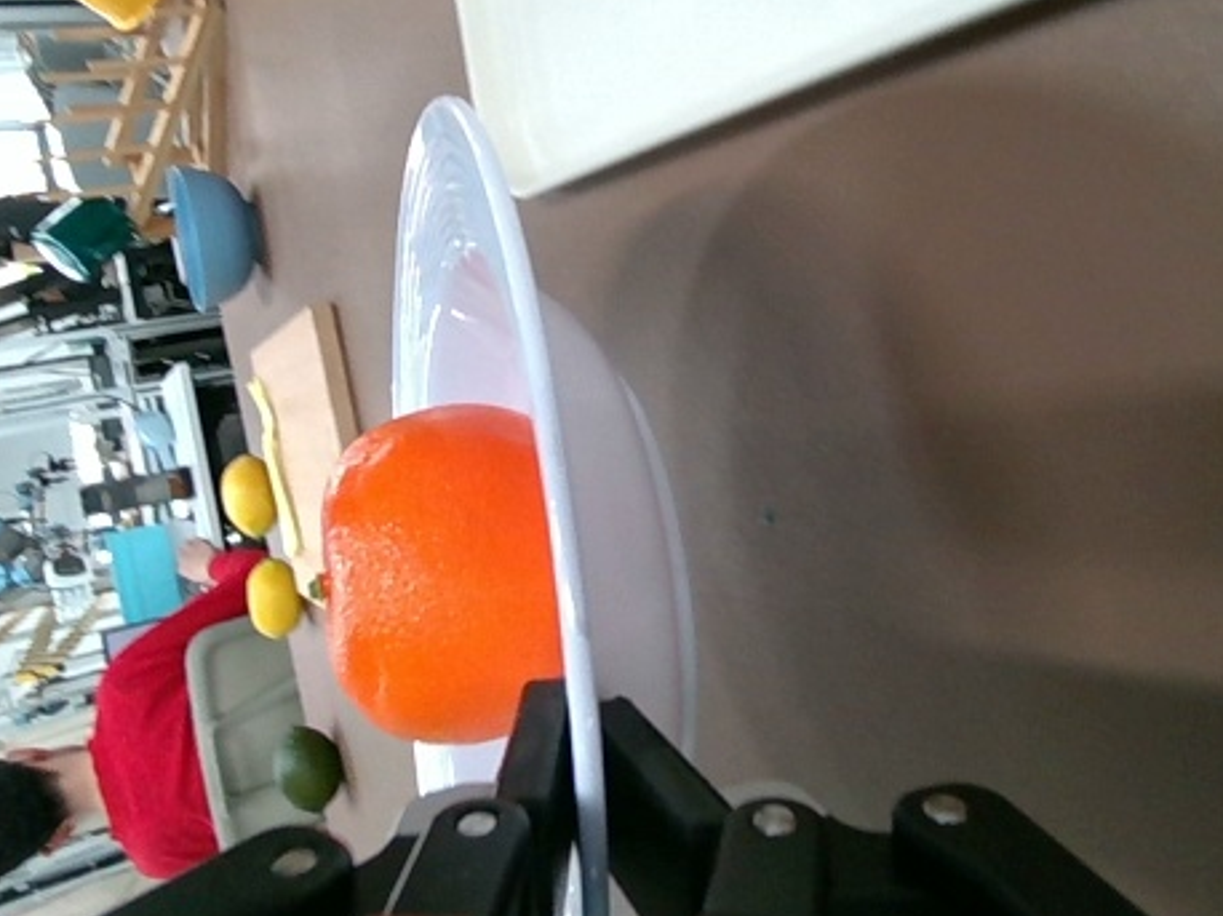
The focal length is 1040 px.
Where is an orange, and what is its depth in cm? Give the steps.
Position in the image: (439, 588)
Opposite edges: (417, 412), (456, 741)
Apparent size = sqrt((456 - 417)^2 + (741 - 412)^2) = 331 px
Actual size ≈ 6.8 cm
Distance = focal length * actual size / apparent size = 1040 * 6.8 / 331 = 21.4 cm
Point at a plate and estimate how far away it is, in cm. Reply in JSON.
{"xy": [481, 340], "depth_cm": 27.3}
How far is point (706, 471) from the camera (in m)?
0.32
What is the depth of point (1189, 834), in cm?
18.8
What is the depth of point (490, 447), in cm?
21.5
